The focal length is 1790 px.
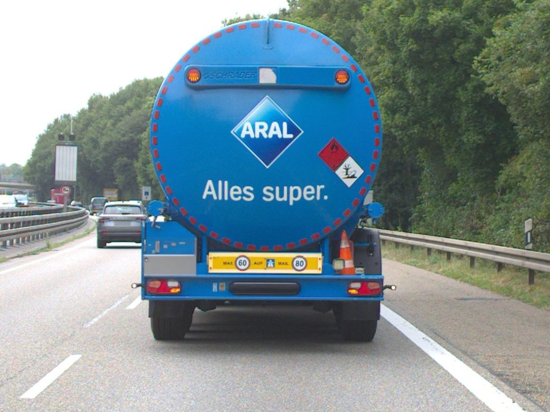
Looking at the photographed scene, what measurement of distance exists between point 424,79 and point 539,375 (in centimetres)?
4246

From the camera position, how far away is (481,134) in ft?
183

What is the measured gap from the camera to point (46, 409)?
13.1 metres

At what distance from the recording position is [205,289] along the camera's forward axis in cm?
1735

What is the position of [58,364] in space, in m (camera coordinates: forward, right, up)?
(16.49, -1.99, -1.45)

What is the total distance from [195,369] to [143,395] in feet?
7.44

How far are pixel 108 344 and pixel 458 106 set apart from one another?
40.9 m

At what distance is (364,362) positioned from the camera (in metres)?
17.1

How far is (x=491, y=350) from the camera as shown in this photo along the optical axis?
1866 centimetres

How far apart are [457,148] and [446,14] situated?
11.4 metres

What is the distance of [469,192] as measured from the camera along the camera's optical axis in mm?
64840

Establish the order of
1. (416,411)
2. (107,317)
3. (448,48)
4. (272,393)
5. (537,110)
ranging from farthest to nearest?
(448,48) > (537,110) > (107,317) > (272,393) > (416,411)

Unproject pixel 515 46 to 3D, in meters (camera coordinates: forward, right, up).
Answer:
(47.82, 6.42, 4.22)

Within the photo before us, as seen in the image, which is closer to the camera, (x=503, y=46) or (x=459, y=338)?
(x=459, y=338)

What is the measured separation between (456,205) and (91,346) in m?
49.5

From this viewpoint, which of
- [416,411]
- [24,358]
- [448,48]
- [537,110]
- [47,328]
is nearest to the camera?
[416,411]

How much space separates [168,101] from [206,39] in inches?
28.5

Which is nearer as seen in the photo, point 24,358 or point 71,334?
point 24,358

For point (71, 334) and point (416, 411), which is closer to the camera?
point (416, 411)

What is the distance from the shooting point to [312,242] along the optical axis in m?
19.7

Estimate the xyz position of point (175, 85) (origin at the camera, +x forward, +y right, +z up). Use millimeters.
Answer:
(17750, -980, 1182)

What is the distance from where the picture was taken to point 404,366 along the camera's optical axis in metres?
16.8

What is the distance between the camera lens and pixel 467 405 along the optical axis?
13592 mm
